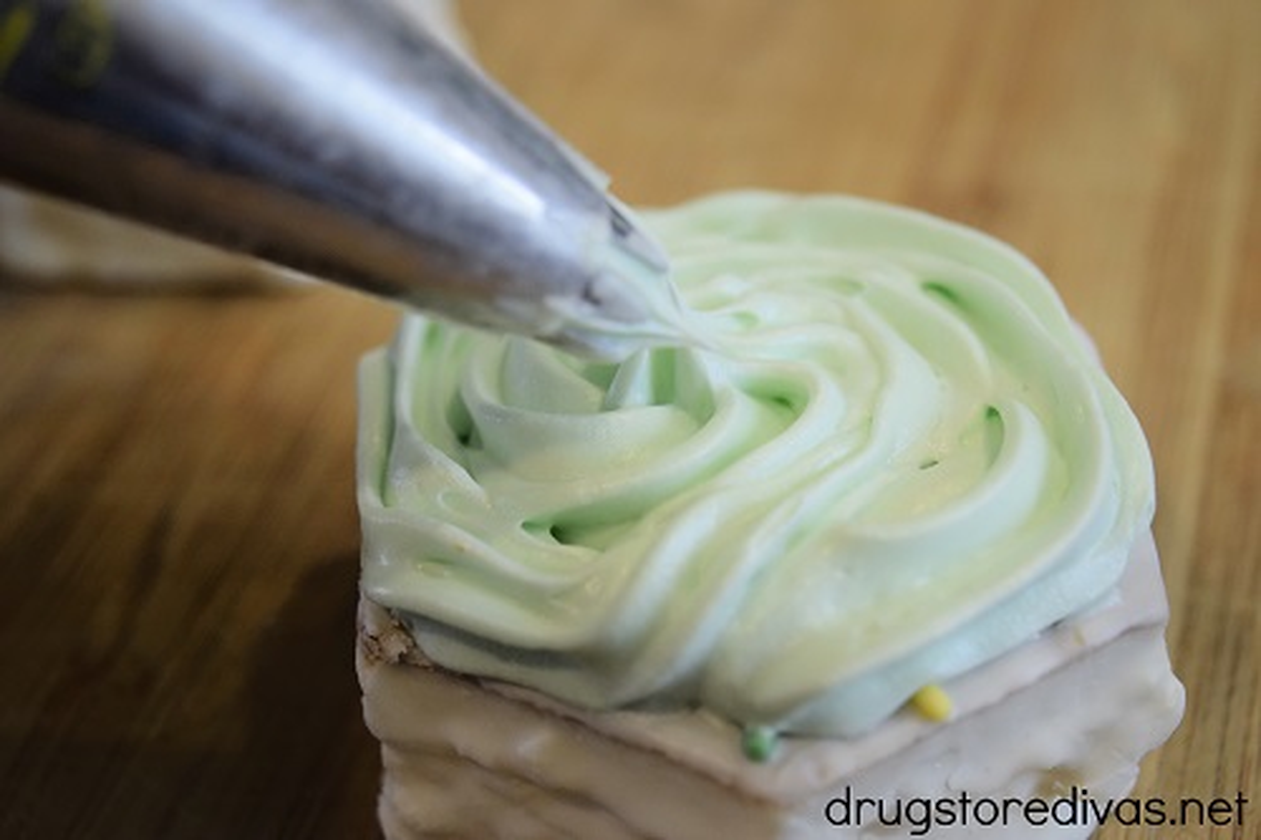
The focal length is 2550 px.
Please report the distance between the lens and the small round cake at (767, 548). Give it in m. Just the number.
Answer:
0.201
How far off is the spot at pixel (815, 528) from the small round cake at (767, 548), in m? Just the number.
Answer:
0.006
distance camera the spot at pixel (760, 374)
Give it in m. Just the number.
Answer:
0.219
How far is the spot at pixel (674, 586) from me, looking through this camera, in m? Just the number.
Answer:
0.201
